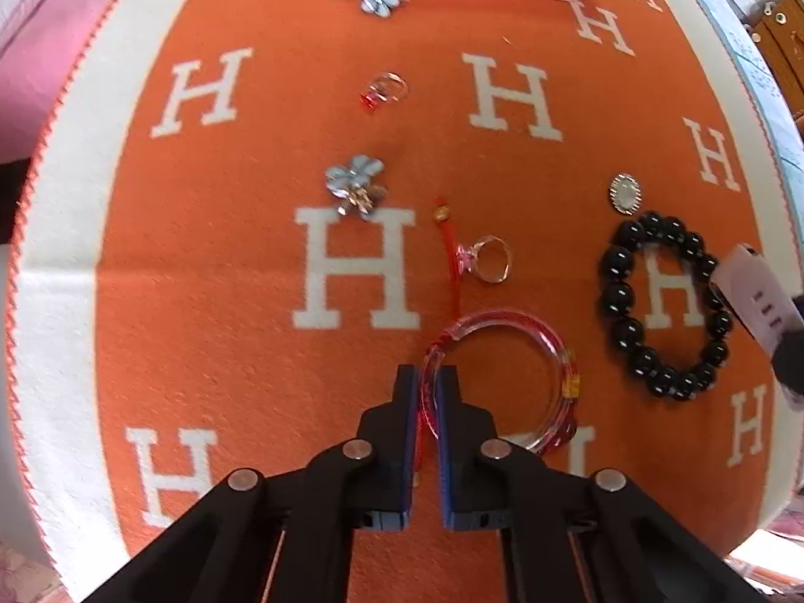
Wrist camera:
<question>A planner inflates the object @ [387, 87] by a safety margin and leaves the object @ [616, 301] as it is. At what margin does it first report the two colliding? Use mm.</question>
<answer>108</answer>
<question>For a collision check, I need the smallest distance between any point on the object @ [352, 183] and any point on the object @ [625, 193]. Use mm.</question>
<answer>103</answer>
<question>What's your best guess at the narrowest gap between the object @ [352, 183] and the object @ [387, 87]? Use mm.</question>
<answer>36</answer>
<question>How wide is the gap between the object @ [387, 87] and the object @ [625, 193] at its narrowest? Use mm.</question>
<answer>102</answer>
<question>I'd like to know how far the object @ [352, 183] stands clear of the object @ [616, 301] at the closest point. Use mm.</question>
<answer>92</answer>
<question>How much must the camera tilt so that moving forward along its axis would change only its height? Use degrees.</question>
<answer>9</answer>
